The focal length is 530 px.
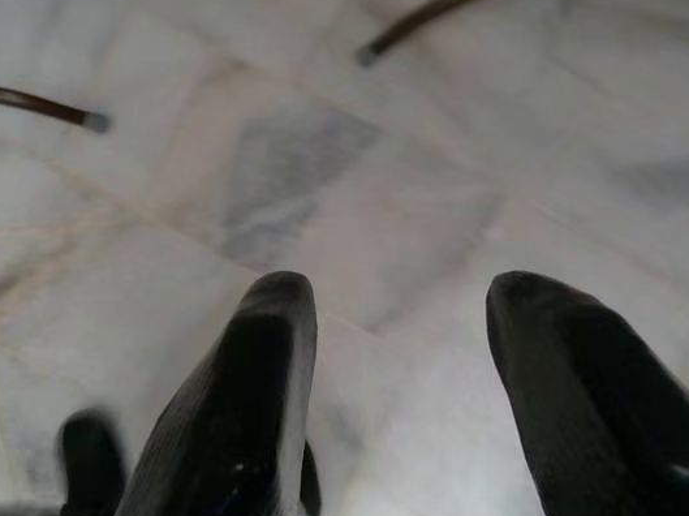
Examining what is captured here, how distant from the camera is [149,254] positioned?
2.253 ft

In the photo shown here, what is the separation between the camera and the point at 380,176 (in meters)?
0.700

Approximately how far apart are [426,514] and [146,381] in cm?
37.7

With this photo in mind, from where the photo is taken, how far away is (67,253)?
694mm

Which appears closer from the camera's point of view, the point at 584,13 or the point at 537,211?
the point at 537,211

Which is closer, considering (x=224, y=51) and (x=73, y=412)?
(x=73, y=412)

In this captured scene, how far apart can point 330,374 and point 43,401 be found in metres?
0.371

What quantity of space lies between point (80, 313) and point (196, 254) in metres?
0.171

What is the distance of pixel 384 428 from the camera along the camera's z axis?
0.628 m

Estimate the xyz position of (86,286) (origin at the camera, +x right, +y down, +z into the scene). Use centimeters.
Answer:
(-34.5, 3.7, 68.1)

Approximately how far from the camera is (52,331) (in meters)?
0.670

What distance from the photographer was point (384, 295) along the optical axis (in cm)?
66.3

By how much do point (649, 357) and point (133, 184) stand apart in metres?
0.733

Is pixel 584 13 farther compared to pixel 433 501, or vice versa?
pixel 584 13

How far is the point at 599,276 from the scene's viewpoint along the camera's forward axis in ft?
2.172

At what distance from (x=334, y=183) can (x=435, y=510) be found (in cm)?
42.1

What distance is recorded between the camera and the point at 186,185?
0.712 meters

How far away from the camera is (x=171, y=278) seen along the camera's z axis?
678 millimetres

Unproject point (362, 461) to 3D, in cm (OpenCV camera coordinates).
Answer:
(2.1, 24.2, 62.1)

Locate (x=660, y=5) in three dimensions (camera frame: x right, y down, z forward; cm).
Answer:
(53.9, -43.0, 90.2)

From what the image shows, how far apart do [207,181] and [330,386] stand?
32.1cm
